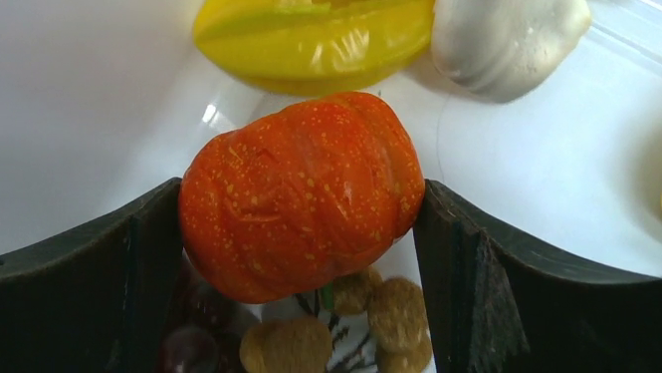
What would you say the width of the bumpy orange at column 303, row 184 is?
about 4.6 cm
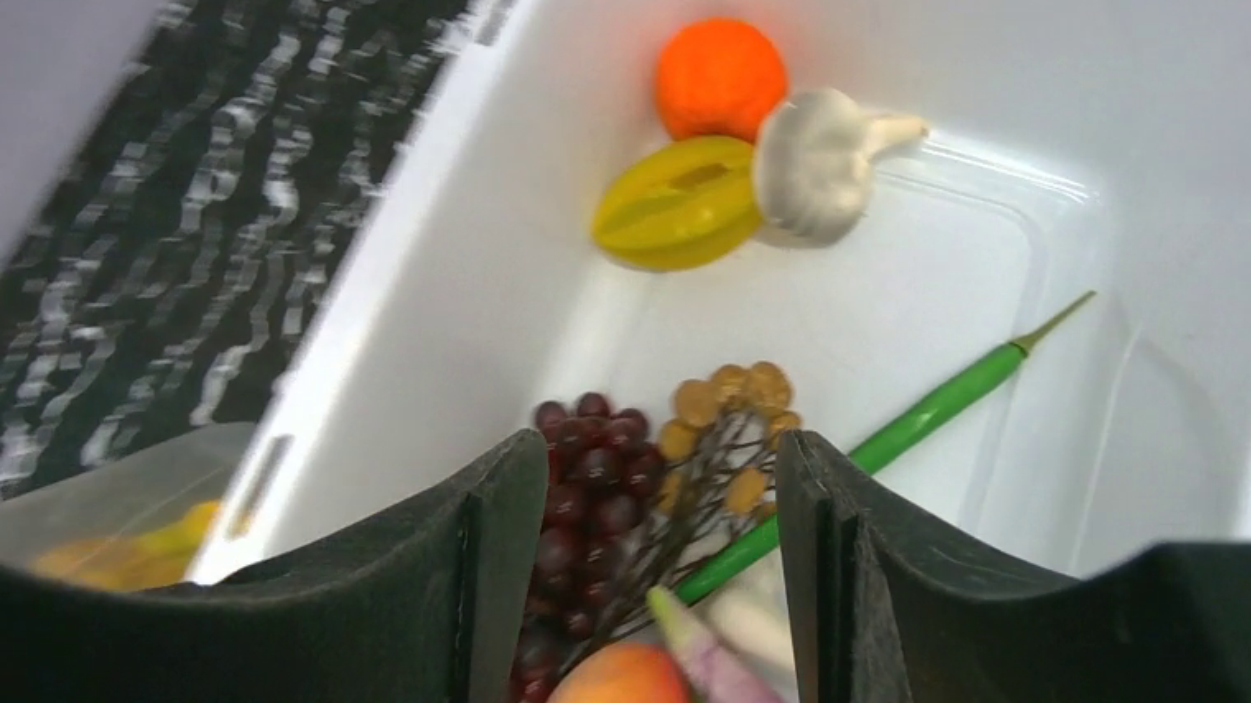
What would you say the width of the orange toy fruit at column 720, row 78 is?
about 6.8 cm
